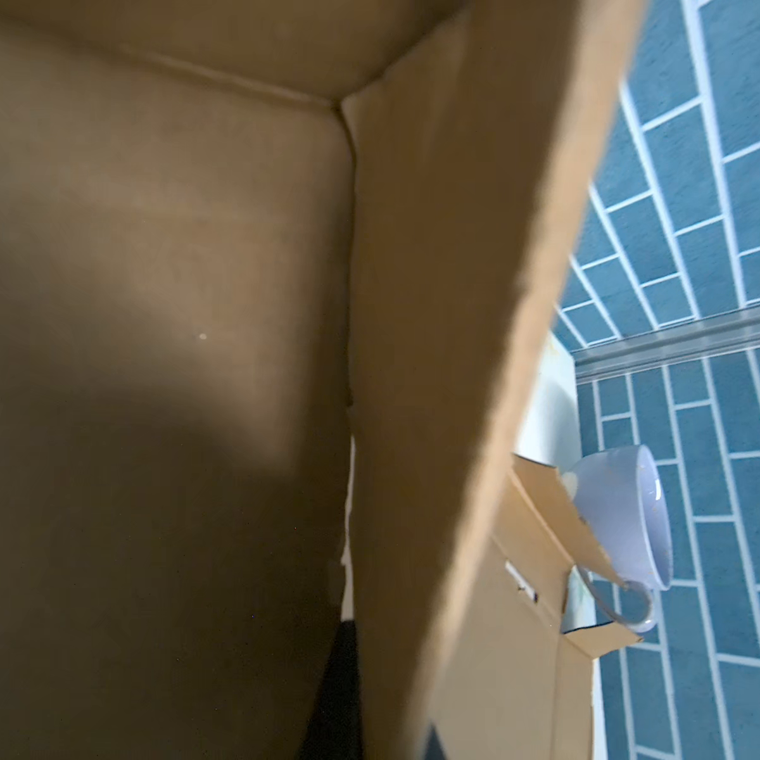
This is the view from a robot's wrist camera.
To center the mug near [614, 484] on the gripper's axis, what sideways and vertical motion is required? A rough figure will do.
Move 217mm to the right and 140mm down.

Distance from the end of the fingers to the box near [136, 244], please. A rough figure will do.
The fingertips are 87mm from the box near [136, 244].

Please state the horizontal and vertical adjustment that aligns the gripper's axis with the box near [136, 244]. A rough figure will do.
You'd move 39mm to the left and 76mm up.

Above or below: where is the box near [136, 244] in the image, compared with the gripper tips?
In the image, the box near [136, 244] is above the gripper tips.

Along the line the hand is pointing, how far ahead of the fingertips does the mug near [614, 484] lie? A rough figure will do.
The mug near [614, 484] is 234mm ahead.

